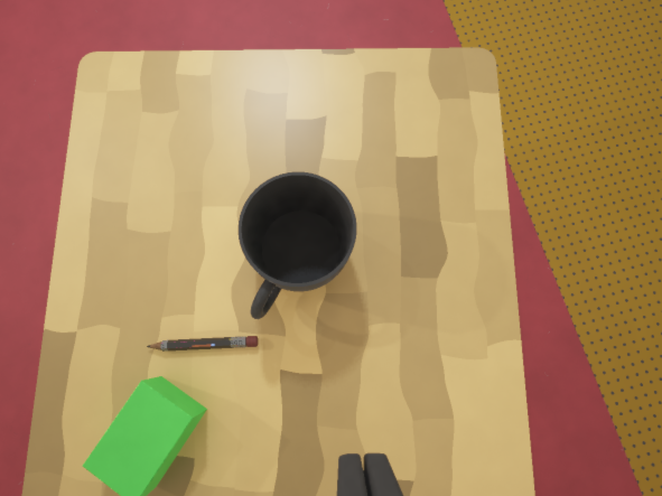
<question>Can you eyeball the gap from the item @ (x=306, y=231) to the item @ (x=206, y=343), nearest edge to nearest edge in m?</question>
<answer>0.027 metres</answer>
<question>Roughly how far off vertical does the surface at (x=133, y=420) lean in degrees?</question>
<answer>90 degrees</answer>
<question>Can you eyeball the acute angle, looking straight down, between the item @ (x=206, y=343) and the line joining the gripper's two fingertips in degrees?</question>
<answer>1 degree</answer>
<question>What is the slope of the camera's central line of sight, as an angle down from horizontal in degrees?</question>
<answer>78 degrees</answer>
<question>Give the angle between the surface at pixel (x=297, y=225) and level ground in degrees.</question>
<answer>0 degrees</answer>
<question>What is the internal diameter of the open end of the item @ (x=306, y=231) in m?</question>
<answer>0.089 metres</answer>
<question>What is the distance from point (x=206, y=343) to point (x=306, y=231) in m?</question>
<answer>0.140 metres</answer>
